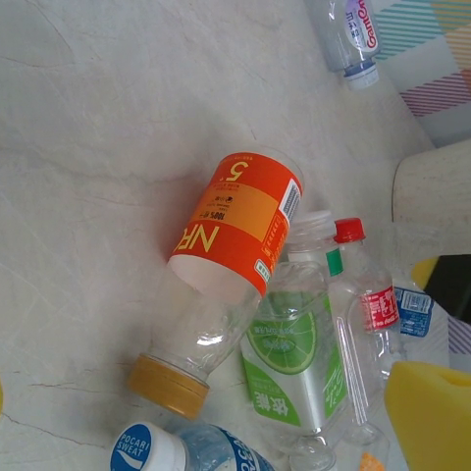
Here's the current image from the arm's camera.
The side of the image the green-labelled bottle at (298, 363) must move toward to reach the Pocari bottle at (166, 453) is the left.
direction to move the orange-labelled bottle at (239, 226) to reach the Pocari bottle at (166, 453), left or right: left
The vertical direction in the image that takes the gripper toward the Pocari bottle at (166, 453) is down.
Vertical direction in the photo, the green-labelled bottle at (298, 363) to the Pocari bottle at (166, 453): down.
the on-screen vertical direction for getting the Pocari bottle at (166, 453) to the orange-labelled bottle at (239, 226) is up
